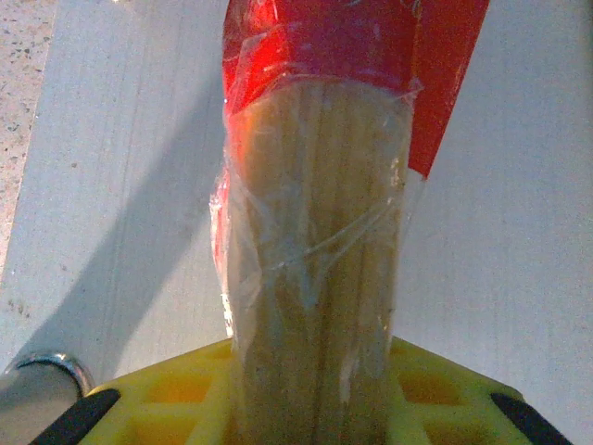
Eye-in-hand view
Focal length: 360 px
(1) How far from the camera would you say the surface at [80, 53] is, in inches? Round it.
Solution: 5 in
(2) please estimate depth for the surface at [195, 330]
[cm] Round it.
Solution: 12 cm
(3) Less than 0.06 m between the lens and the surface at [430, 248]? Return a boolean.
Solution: False
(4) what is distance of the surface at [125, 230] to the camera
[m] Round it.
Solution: 0.12 m
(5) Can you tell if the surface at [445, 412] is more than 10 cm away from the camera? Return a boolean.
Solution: False
